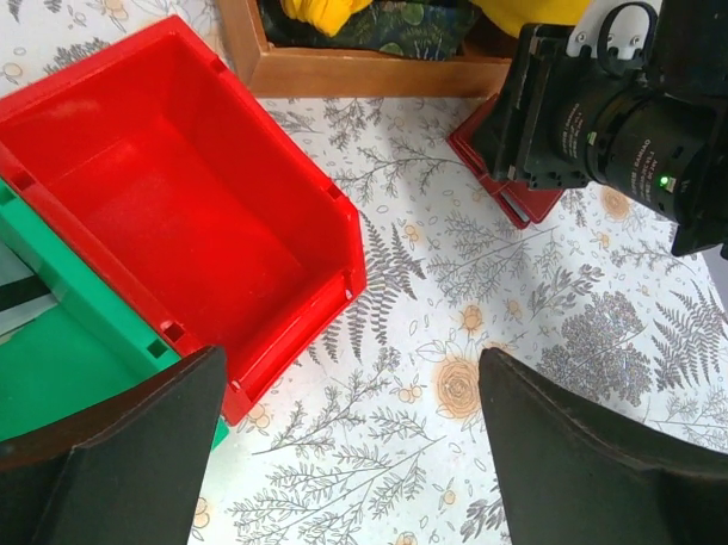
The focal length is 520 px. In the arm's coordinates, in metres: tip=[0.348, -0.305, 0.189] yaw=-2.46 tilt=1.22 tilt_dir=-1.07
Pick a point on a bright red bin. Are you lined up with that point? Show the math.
Bright red bin: pixel (135, 146)
Going straight down, the gripper lands at: (240, 397)
Offset right in the picture: about -0.066 m
Offset up in the picture: about 0.153 m
Picture right, in the arm's axes = (cos(yaw), sin(yaw)) = (cos(-2.46), sin(-2.46)) = (-0.777, -0.630)
Picture up, in the arm's axes = (-sin(yaw), cos(yaw)) = (0.630, -0.777)
Move = offset right * picture right + offset up * picture up = -0.066 * (-0.777, -0.630) + 0.153 * (0.630, -0.777) = (0.148, -0.077) m
Goal = tip + move = (0.348, -0.305) + (0.148, -0.077) = (0.496, -0.382) m
Length of the move = sqrt(0.148^2 + (-0.077)^2) = 0.167 m
Lined up (within 0.02 m)? 0.167 >= 0.02, so no
